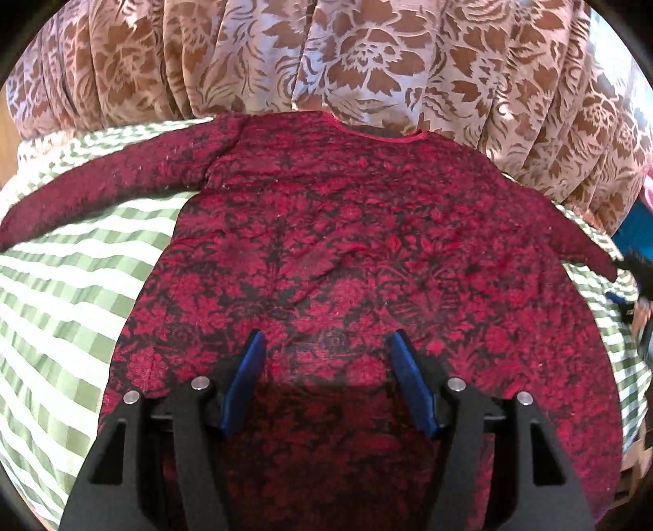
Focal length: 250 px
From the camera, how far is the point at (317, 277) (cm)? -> 12.8cm.
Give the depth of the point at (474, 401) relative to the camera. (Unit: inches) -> 2.4in.
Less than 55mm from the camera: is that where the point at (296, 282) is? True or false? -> False.
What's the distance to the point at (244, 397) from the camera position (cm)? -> 7.7cm.
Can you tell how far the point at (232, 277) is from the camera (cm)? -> 12.0cm.
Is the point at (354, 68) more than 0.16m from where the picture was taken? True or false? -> True.
